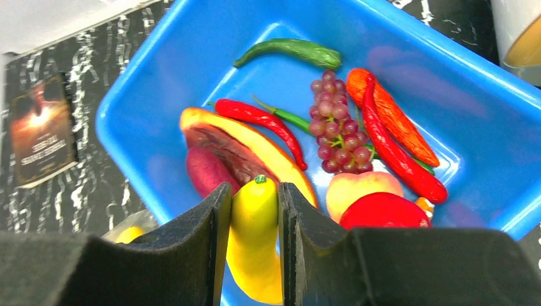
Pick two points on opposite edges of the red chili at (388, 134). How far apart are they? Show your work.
Real span: about 13.5 cm
Opposite edges: (364, 95), (431, 201)
Apparent span = sqrt((431 - 364)^2 + (201 - 95)^2) = 125 px
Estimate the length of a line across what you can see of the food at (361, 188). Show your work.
Real span: about 7.4 cm
Opposite edges: (326, 202), (393, 176)
Apparent span = sqrt((393 - 326)^2 + (202 - 176)^2) = 72 px
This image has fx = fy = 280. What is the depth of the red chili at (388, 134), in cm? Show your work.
Depth = focal length * real span / apparent span = 280 * 13.5 / 125 = 30.2 cm
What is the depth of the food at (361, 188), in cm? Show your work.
Depth = focal length * real span / apparent span = 280 * 7.4 / 72 = 28.8 cm
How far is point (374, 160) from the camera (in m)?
0.323
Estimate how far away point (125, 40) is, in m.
0.528
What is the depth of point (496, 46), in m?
0.307
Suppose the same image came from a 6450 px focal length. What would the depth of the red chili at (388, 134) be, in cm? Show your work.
Depth = focal length * real span / apparent span = 6450 * 13.5 / 125 = 696.6 cm
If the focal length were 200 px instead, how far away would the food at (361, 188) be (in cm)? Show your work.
Depth = focal length * real span / apparent span = 200 * 7.4 / 72 = 20.6 cm
